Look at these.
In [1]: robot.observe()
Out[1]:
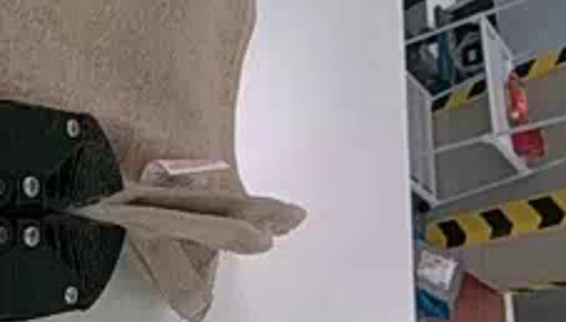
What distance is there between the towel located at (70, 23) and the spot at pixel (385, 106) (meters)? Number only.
0.28

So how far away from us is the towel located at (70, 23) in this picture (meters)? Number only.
0.24

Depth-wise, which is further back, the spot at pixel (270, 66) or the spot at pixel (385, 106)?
spot at pixel (385, 106)

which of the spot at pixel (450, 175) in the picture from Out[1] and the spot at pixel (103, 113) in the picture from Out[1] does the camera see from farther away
spot at pixel (450, 175) in the picture from Out[1]

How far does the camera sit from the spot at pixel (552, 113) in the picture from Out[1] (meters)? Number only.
2.06

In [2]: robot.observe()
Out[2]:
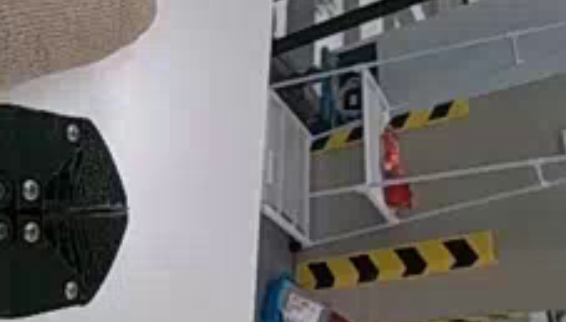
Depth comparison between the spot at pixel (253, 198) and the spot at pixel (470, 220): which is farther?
spot at pixel (470, 220)

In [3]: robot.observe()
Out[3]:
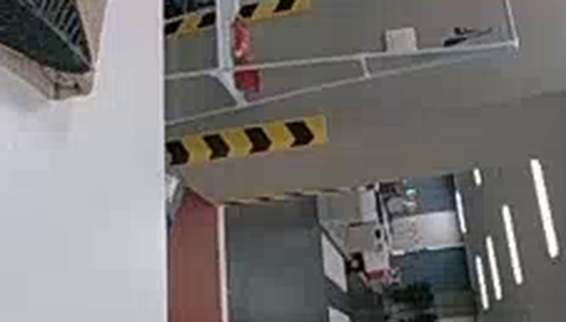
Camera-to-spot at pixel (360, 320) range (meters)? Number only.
9.42

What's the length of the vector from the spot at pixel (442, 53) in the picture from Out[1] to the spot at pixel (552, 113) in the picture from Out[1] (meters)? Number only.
0.67

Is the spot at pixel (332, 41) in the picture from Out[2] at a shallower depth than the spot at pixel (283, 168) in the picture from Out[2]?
no

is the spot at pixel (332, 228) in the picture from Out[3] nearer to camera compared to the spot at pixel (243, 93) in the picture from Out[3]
no

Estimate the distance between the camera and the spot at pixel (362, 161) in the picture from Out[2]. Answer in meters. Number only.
2.34

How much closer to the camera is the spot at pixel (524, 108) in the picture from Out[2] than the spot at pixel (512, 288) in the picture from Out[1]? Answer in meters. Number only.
0.50

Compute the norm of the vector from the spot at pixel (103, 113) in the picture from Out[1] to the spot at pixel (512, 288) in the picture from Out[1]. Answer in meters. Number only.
2.73

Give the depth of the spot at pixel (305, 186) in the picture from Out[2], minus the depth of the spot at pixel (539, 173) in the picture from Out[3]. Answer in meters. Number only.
-3.84

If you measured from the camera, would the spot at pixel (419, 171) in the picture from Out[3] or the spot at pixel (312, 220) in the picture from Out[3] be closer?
spot at pixel (419, 171) in the picture from Out[3]

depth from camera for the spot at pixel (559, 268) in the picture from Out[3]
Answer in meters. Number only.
5.94

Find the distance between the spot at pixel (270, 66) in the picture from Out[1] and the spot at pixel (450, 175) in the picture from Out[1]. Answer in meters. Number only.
2.01

